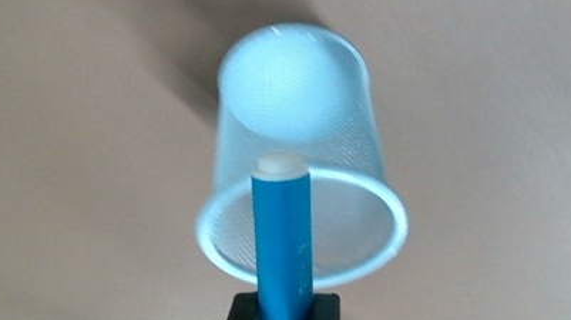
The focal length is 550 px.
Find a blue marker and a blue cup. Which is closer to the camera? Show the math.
Blue marker: at (284, 306), depth ≈ 14.3 cm
Blue cup: at (296, 93), depth ≈ 23.4 cm
Depths: 14.3 < 23.4
Closer: blue marker
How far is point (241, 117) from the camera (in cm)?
23.4
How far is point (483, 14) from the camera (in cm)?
27.2
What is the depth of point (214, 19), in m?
0.266
